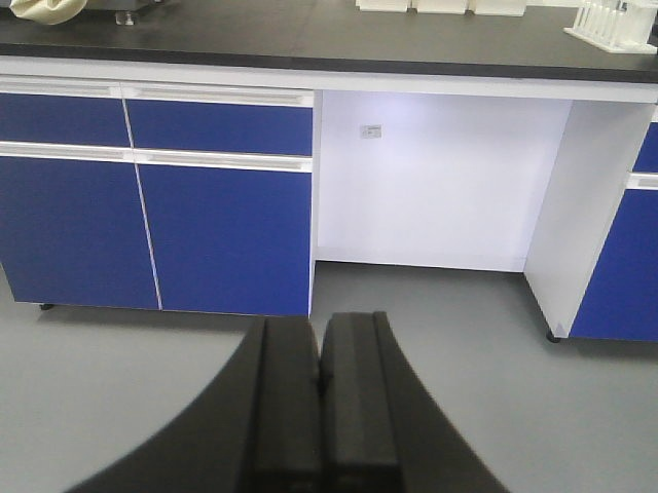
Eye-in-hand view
Depth of the blue cabinets @ <221, 205> from the viewer? Use a full sentence. Looking through the camera, the blue cabinets @ <221, 205> are about 45.1 inches away.
How far away from the viewer does the rack @ <615, 23> sit? Use a full sentence. The camera's distance to the rack @ <615, 23> comes out to 41.8 inches.
I'd like the distance from the camera to the spot at pixel <116, 206>. Use a full sentence. Relative to the camera, the spot at pixel <116, 206> sits at a depth of 45.8 inches.
